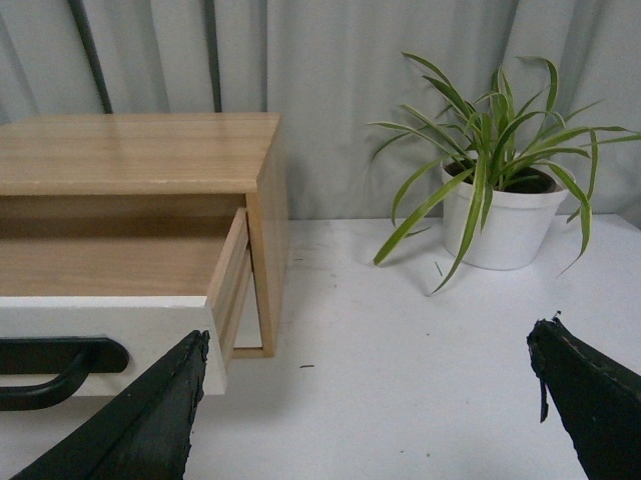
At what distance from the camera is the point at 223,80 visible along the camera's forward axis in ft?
1.871

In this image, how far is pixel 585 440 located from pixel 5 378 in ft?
0.959

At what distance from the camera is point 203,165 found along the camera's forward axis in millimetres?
364

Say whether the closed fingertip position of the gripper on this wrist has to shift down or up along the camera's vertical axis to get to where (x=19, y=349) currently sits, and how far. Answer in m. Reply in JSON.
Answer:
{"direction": "down", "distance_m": 0.037}

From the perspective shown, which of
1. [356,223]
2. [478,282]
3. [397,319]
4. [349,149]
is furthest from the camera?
[356,223]

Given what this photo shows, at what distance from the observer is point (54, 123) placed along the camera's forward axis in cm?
51.0

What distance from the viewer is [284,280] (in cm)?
57.0

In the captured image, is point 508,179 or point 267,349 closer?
point 267,349

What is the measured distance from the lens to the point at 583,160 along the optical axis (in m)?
0.643

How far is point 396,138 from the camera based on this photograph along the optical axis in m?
0.624

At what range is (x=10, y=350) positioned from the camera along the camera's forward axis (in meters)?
0.225

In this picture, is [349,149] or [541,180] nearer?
[541,180]

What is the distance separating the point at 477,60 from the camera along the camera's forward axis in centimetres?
57.5

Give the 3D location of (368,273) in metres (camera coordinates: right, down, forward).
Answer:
(0.069, 0.042, 0.583)

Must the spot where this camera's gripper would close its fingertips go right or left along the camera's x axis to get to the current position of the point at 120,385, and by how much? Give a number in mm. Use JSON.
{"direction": "left", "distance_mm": 132}

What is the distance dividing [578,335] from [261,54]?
54.5 centimetres

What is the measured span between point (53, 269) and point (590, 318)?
601mm

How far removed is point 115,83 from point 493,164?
1.793 ft

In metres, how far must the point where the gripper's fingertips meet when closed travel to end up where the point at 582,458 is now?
0.056

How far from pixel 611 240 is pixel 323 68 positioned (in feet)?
1.775

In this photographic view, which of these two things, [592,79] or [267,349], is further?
[592,79]

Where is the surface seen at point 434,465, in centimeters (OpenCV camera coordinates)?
(9.7, 18.9, 33.8)

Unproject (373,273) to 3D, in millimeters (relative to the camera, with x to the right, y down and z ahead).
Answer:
(76, 42, 582)

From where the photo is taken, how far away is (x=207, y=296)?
9.17 inches

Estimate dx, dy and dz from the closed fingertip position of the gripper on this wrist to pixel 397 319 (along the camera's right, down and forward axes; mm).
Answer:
(87, 71, 397)

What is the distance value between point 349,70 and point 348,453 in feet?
1.625

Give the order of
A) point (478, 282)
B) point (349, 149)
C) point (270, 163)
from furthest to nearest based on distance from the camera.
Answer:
point (349, 149) → point (478, 282) → point (270, 163)
